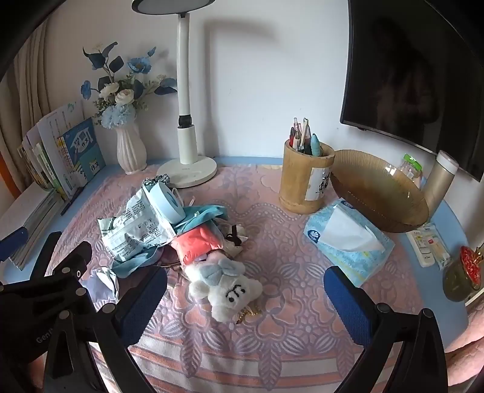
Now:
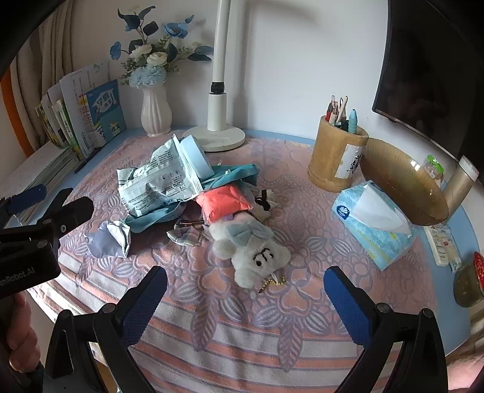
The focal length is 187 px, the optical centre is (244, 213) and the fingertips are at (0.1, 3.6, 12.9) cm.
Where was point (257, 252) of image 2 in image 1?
[229, 290]
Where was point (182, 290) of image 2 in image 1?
[169, 327]
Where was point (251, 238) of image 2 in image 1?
[222, 277]
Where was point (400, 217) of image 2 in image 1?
[371, 234]
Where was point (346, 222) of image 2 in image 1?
[318, 245]
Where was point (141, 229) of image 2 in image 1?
[126, 274]
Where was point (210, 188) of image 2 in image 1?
[182, 232]
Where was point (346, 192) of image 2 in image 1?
[314, 217]
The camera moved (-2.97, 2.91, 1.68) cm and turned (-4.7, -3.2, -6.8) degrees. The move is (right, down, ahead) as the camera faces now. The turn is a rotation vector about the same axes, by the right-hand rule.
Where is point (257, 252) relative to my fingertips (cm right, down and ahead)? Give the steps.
Match in image 1: (229, 290)
Lens distortion: too large to triangulate
Estimated depth ~ 19.6 cm
Right of the camera = (x - centre x) * depth / focal length = (257 - 244) * 19.6 / 187 = 1.4 cm
Down from the camera = (y - centre y) * depth / focal length = (252 - 213) * 19.6 / 187 = 4.1 cm
From the fingertips = (right, down, depth) - fingertips = (1.4, 4.1, 19.6) - (0.1, 3.6, 12.9) = (1.3, 0.5, 6.7) cm
Would closing now pinch that exact spot? no
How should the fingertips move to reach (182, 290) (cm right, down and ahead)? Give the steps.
Match in image 1: (169, 327)
Lens distortion: too large to triangulate
Estimated depth ~ 19.3 cm
Right of the camera ~ -7.0 cm
Down from the camera ~ 8.8 cm
From the fingertips = (right, down, depth) - fingertips = (-7.0, 8.8, 19.3) - (0.1, 3.6, 12.9) = (-7.1, 5.2, 6.4) cm
Would closing now pinch that exact spot? no
